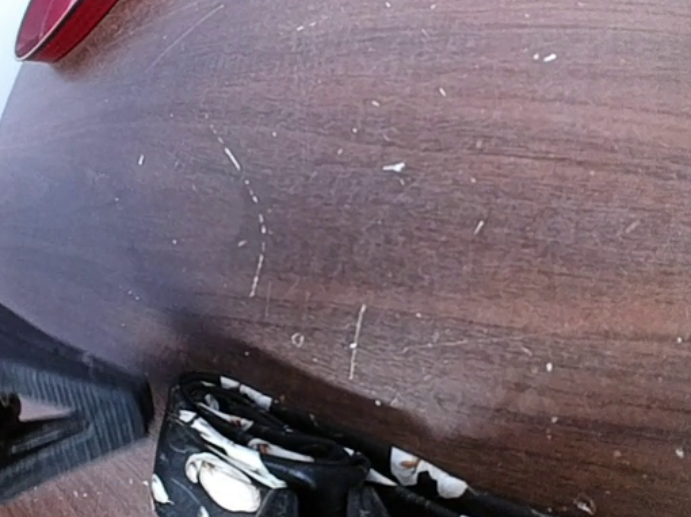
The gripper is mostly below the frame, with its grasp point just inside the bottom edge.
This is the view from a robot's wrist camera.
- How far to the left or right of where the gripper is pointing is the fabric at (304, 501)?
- 0.4 cm left.
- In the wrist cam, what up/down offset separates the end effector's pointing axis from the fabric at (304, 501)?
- 0.8 cm up.
